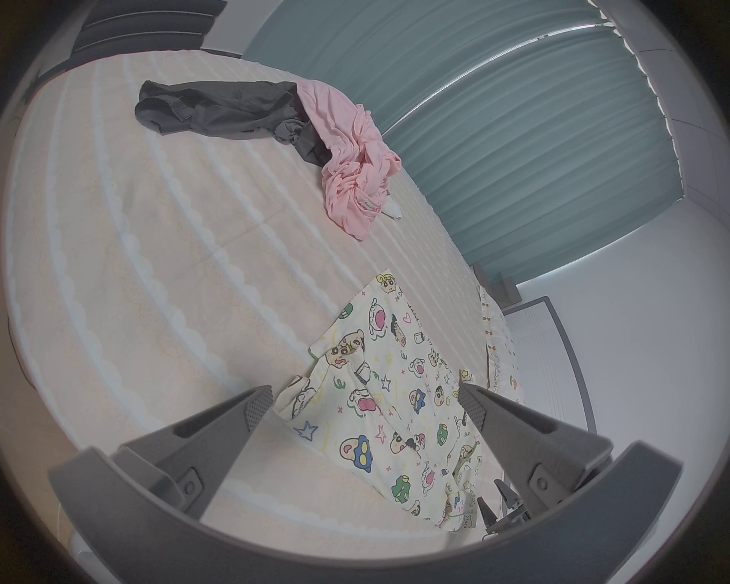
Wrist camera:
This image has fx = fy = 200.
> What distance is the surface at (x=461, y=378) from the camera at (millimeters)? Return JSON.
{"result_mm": 495}
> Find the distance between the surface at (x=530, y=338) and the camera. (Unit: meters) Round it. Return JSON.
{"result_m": 1.06}
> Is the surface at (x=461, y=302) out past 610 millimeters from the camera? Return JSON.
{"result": true}
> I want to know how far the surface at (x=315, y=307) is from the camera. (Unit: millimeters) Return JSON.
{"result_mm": 256}
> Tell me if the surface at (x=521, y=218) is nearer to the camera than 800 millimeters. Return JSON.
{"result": false}
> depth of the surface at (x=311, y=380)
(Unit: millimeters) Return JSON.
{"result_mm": 184}
